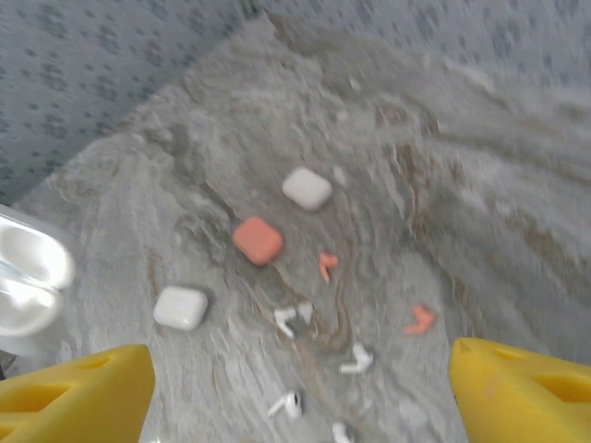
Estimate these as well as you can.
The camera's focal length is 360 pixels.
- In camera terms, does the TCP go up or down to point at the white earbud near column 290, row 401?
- Down
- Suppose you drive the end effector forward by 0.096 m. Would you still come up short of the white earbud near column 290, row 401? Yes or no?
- Yes
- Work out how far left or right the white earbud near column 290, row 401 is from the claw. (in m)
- 0.006 m left
